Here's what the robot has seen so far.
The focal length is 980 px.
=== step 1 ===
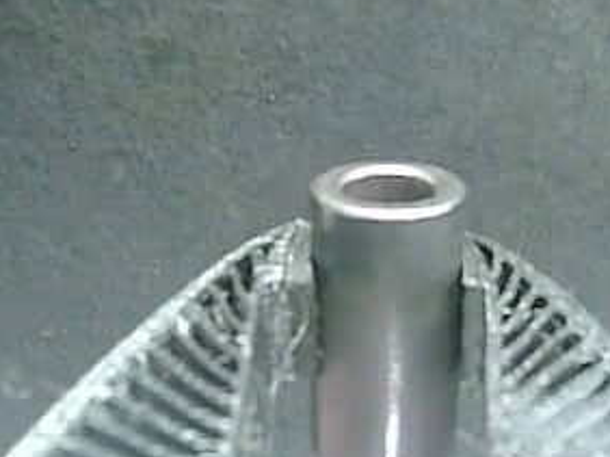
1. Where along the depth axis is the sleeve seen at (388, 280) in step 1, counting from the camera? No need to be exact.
0.12 metres
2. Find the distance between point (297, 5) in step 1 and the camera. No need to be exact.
0.27 metres
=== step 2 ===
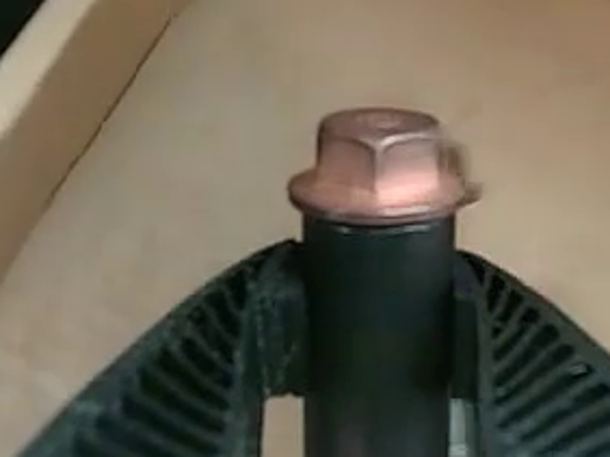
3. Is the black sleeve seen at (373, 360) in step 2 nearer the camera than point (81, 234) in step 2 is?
yep
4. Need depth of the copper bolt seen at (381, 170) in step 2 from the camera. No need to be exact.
0.12 metres
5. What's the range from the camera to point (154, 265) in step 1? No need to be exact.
0.27 metres
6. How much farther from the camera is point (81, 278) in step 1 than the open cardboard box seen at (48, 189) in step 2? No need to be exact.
0.09 metres
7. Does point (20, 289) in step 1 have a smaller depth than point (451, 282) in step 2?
nope
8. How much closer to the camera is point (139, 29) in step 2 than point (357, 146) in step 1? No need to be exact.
0.10 metres
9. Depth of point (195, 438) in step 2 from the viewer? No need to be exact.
0.10 metres
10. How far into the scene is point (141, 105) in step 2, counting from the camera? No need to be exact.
0.19 metres
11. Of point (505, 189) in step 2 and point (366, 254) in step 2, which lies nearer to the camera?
point (366, 254) in step 2
